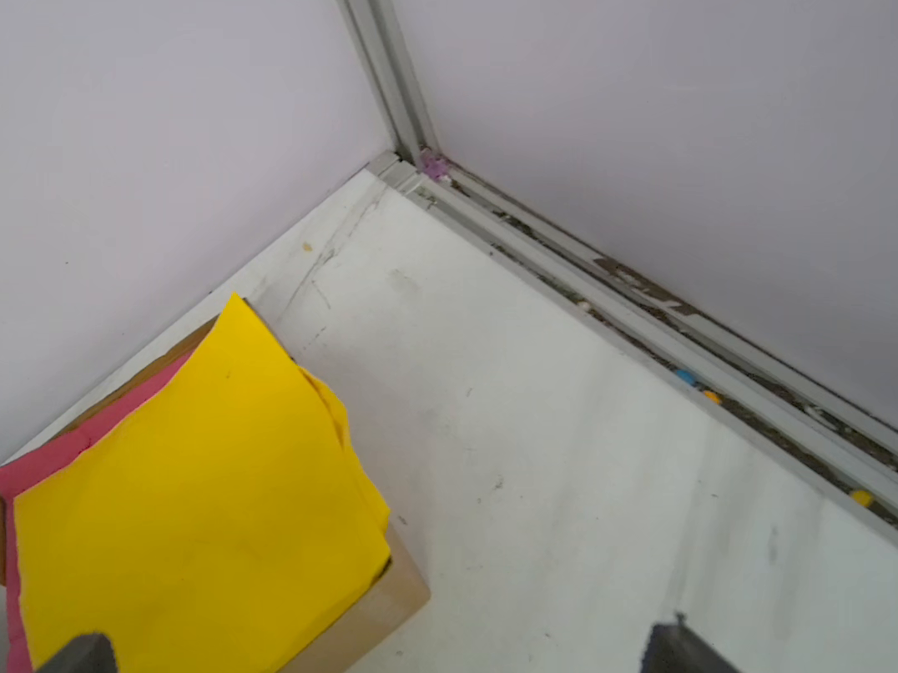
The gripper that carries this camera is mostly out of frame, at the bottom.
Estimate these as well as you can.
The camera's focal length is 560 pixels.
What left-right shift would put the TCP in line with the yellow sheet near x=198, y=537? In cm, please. left 9.2
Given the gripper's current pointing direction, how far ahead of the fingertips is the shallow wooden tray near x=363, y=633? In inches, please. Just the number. 4.6
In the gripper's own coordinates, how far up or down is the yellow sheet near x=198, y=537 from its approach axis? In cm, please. down 13.8
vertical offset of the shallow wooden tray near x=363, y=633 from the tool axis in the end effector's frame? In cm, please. down 14.9
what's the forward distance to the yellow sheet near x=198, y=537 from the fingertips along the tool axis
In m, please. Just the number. 0.163
